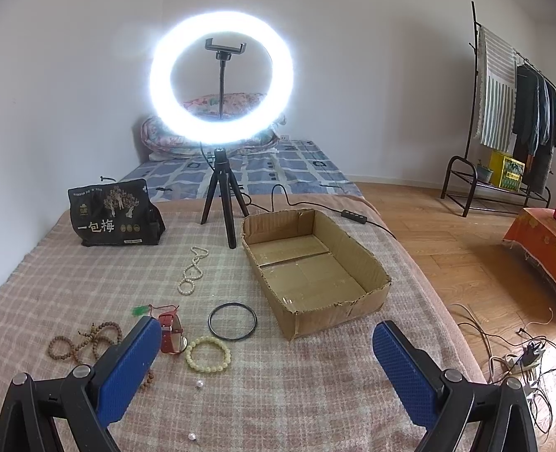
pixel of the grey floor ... Not visible
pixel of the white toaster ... Not in view
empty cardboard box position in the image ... (313, 271)
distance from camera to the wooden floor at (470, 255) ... 107.6 cm
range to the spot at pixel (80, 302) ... 34.6 cm
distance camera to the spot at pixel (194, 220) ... 61.6 cm
